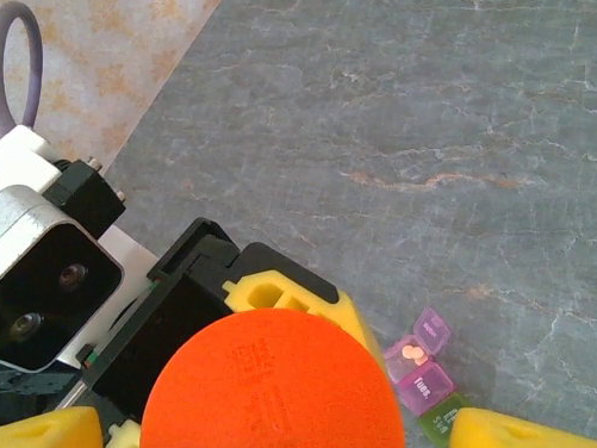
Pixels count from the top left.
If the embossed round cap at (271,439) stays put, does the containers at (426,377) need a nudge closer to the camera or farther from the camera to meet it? closer
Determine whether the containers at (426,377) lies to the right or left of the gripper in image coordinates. right
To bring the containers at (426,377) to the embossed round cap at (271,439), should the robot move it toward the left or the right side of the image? left
